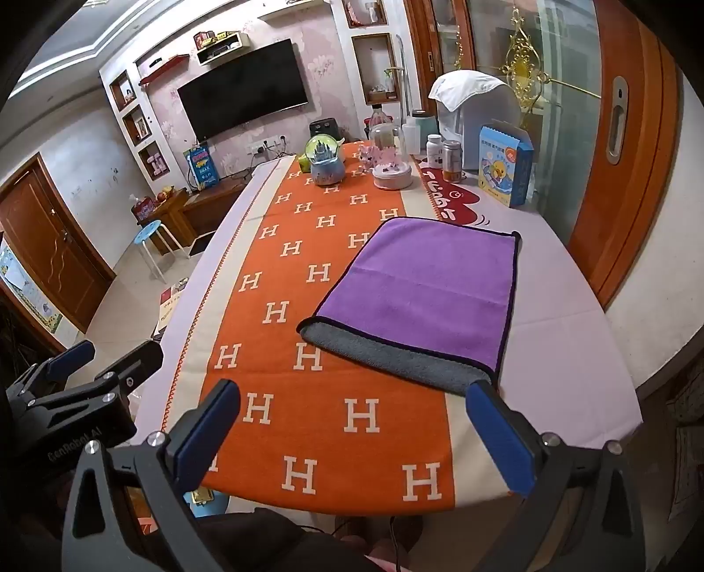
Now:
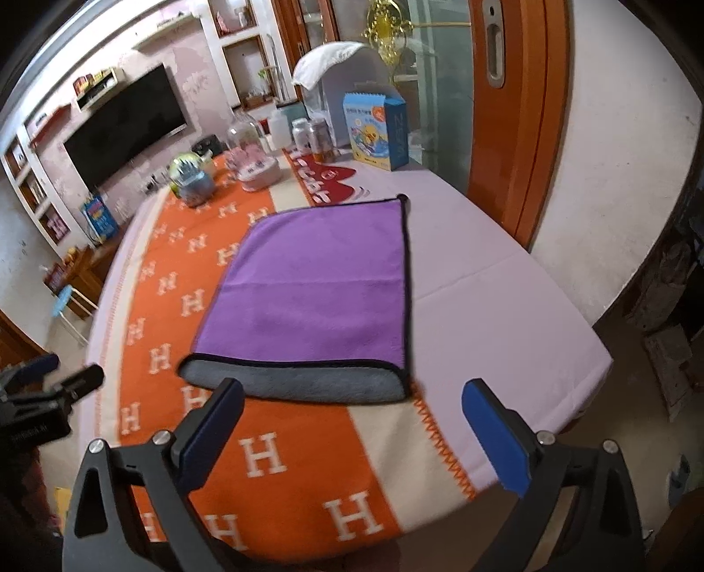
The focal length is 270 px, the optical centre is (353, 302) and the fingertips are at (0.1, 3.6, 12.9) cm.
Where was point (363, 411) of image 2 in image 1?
[456, 399]
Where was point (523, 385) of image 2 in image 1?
[570, 419]
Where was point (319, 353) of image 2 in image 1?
[433, 345]
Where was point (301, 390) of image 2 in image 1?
[413, 370]
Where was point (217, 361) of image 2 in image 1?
[342, 329]
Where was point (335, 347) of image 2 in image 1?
[445, 344]
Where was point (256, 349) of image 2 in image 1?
[379, 328]
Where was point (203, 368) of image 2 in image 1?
[326, 331]
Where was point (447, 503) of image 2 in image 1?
[493, 491]
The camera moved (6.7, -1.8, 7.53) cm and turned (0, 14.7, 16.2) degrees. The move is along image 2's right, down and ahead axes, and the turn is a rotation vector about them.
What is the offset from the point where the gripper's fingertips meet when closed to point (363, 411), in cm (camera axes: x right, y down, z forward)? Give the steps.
Same point in image 1: (456, 399)
Lens distortion: too large to triangulate
Depth by eye ≈ 26.4 cm
Right of the camera ≈ 1.1 cm
Down from the camera ≈ 11.2 cm
From the fingertips = (right, down, depth) - fingertips = (1.1, 11.2, 26.4) - (0.1, 3.6, 12.9) = (1.0, 7.6, 13.5) cm
Is that point where the fingertips would close? no
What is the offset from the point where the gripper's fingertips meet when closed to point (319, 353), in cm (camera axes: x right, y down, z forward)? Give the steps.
Same point in image 1: (433, 345)
Lens distortion: too large to triangulate
Depth by eye ≈ 30.3 cm
Right of the camera = (x - centre x) * depth / focal length = (319 - 353) * 30.3 / 270 = -3.8 cm
Down from the camera = (y - centre y) * depth / focal length = (353 - 302) * 30.3 / 270 = 5.7 cm
From the fingertips = (right, down, depth) - fingertips = (-3.8, 5.7, 30.3) - (0.1, 3.6, 12.9) = (-3.9, 2.1, 17.4) cm
Is that point where the fingertips would close? no
